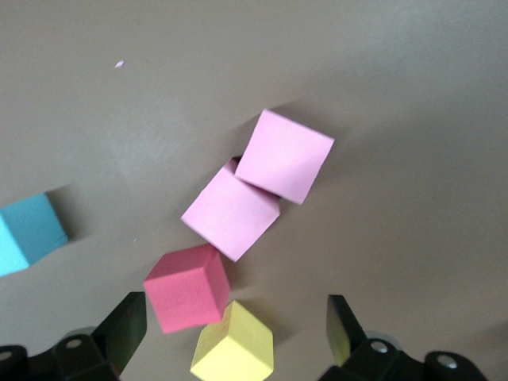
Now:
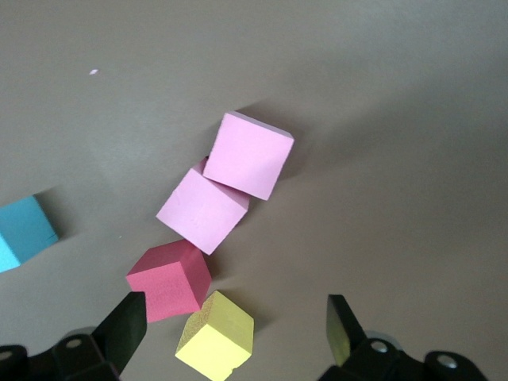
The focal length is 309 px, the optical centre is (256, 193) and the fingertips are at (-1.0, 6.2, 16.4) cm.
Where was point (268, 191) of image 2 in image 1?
[304, 194]
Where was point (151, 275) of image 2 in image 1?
[170, 282]
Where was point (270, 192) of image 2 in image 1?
[305, 195]
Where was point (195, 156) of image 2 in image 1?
[221, 157]
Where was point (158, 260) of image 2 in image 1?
[177, 266]
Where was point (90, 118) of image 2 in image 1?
[111, 113]
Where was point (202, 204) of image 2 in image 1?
[232, 205]
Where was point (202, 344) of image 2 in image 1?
[220, 359]
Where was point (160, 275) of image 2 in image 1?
[181, 282]
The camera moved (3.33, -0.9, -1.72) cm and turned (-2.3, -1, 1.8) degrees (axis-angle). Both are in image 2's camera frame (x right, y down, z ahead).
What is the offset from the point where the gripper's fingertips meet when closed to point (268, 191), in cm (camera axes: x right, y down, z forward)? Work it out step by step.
Match in image 1: (304, 194)
Lens distortion: small
With the camera's turn undone = (304, 194) rotated by (2.3, 1, -1.8) degrees = (309, 180)
Parallax in x = 309 − 268 = 41 px
Pixels from centre = 309 − 256 = 53 px
Depth = (focal length × move right − pixels from centre × move ahead) / parallax = (309 × 3.33 − 53 × (-1.72)) / 41 = (1028.97 − (-91.16)) / 41 = 1120.13 / 41 = 27.3 cm
Right of the camera = (x − centre x) × depth / focal length = (268 − 256) × 27.3 / 309 = 1.1 cm
Down from the camera = (y − centre y) × depth / focal length = (191 − 193) × 27.3 / 309 = -0.2 cm
Offset = (right, down, depth) − fingertips = (1.1, -0.2, 27.3) − (-1.0, 6.2, 16.4) = (2.1, -6.4, 10.9) cm
Between the fingers? no
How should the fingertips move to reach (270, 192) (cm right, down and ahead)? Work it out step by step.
Match in image 1: (305, 195)
Lens distortion: small
With the camera's turn undone = (305, 195) rotated by (2.3, 1, -1.8) degrees = (310, 181)
Parallax in x = 310 − 270 = 40 px
Pixels from centre = 310 − 256 = 54 px
Depth = (focal length × move right − pixels from centre × move ahead) / parallax = (309 × 3.33 − 54 × (-1.72)) / 40 = (1028.97 − (-92.88)) / 40 = 1121.85 / 40 = 28.0 cm
Right of the camera = (x − centre x) × depth / focal length = (270 − 256) × 28.0 / 309 = 1.3 cm
Down from the camera = (y − centre y) × depth / focal length = (192 − 193) × 28.0 / 309 = -0.1 cm
Offset = (right, down, depth) − fingertips = (1.3, -0.1, 28.0) − (-1.0, 6.2, 16.4) = (2.3, -6.3, 11.6) cm
Between the fingers? no
